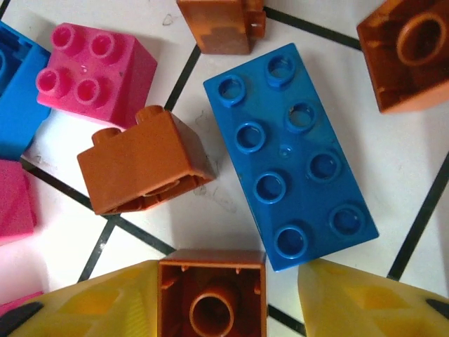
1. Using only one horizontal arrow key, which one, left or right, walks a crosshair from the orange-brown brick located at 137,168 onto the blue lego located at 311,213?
right
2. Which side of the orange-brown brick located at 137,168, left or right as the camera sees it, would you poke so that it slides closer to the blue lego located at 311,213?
left
